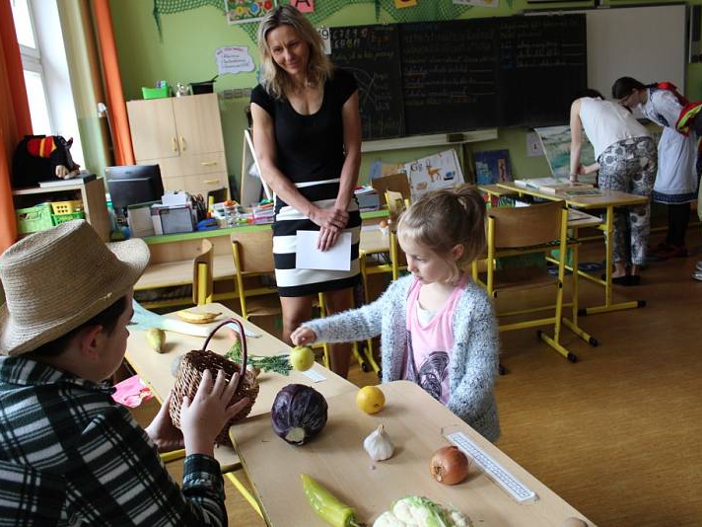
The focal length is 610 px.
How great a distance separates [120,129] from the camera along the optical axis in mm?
5065

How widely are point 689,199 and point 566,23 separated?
2.08m

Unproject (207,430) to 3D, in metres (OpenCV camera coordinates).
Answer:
(-0.26, 0.31, 1.11)

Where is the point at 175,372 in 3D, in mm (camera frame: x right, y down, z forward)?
(-469, 292, 1631)

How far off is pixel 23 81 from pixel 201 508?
10.0ft

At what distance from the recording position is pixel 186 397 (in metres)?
1.18

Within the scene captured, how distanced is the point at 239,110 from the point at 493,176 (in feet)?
8.43

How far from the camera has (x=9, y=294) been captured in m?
0.93

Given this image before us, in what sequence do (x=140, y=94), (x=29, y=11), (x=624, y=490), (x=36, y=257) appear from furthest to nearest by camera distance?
(x=140, y=94) > (x=29, y=11) > (x=624, y=490) > (x=36, y=257)

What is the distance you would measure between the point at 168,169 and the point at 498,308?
119 inches

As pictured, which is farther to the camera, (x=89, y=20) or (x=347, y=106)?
(x=89, y=20)

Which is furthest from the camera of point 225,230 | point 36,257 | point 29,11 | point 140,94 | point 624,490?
point 140,94

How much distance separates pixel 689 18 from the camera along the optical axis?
6.15 m

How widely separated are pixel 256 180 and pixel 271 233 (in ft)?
5.75

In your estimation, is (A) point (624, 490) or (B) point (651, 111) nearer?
(A) point (624, 490)

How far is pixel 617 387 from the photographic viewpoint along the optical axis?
2.94m

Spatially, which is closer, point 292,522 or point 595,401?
point 292,522

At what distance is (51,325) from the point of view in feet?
2.94

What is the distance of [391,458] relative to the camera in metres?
1.09

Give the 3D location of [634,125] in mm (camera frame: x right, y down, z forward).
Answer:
(2005, -973, 4266)

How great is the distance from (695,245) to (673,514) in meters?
4.15

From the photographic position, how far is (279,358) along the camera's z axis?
1.69 metres

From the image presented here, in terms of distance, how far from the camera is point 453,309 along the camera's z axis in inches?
59.3
